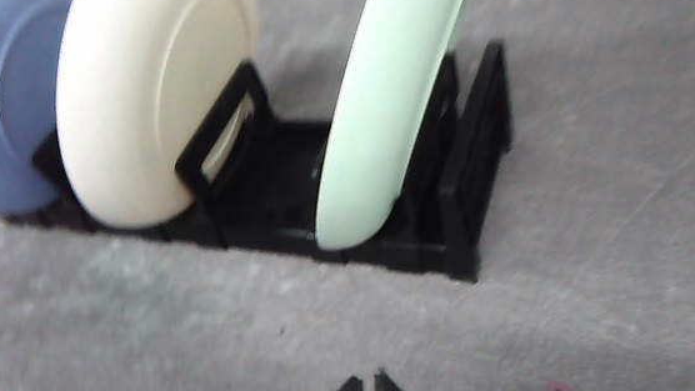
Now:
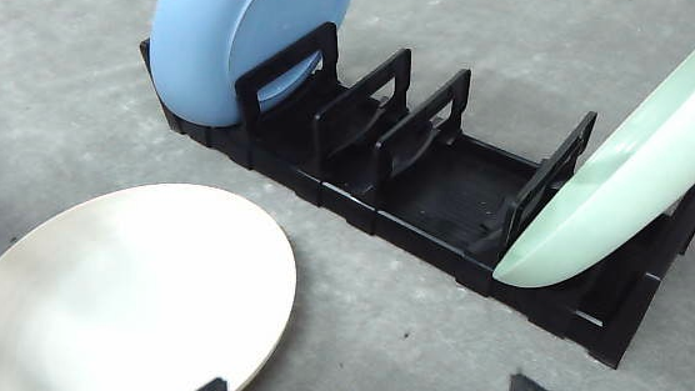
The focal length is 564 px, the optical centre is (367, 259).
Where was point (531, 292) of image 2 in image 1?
[375, 244]
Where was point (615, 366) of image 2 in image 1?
[476, 279]
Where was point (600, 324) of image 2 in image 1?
[444, 248]
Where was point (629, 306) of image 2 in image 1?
[449, 223]
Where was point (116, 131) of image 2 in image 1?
out of view
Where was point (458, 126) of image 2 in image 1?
[271, 114]
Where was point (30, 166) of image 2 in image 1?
out of view
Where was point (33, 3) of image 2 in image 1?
out of view
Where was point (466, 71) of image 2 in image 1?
[248, 60]
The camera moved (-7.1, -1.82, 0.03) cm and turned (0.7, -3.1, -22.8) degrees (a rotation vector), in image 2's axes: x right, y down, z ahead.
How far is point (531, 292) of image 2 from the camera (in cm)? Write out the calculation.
In image 1: (375, 244)
Lens distortion: small
With the camera's turn undone = (375, 244) rotated by (-0.7, 3.1, 22.8) degrees = (409, 261)
Parallax in x = 409 − 531 = -122 px
Pixels from centre = 409 − 367 = 42 px
Depth = (focal length × move right − pixels from centre × move ahead) ÷ parallax = (564 × (-7.1) − 42 × 0.03) ÷ (-122) = (-4004.4 − 1.26) ÷ (-122) = -4005.66 ÷ (-122) = 32.8 cm
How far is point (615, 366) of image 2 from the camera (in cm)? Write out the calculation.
In image 1: (476, 279)
Lens distortion: small
With the camera's turn undone = (476, 279) rotated by (-0.7, 3.1, 22.8) degrees = (489, 333)
Parallax in x = 489 − 615 = -126 px
Pixels from centre = 489 − 367 = 122 px
Depth = (focal length × move right − pixels from centre × move ahead) ÷ parallax = (564 × (-7.1) − 122 × 0.03) ÷ (-126) = (-4004.4 − 3.66) ÷ (-126) = -4008.06 ÷ (-126) = 31.8 cm
